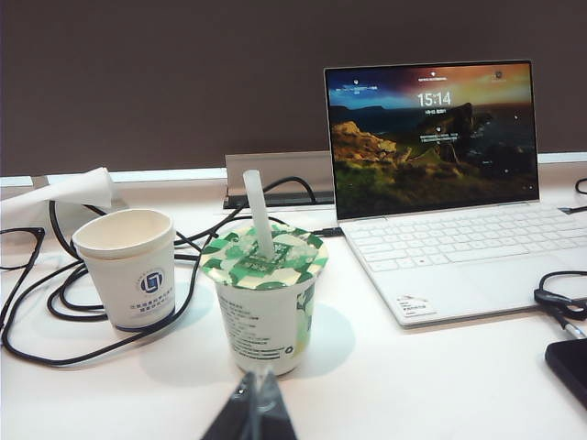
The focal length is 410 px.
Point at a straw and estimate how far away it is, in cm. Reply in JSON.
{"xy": [260, 216], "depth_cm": 27.9}
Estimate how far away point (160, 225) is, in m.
0.361
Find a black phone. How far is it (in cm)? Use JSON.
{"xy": [570, 363], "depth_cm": 30.8}
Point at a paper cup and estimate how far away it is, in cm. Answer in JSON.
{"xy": [129, 265], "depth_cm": 31.9}
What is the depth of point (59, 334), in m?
0.368
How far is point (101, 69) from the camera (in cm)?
62.9
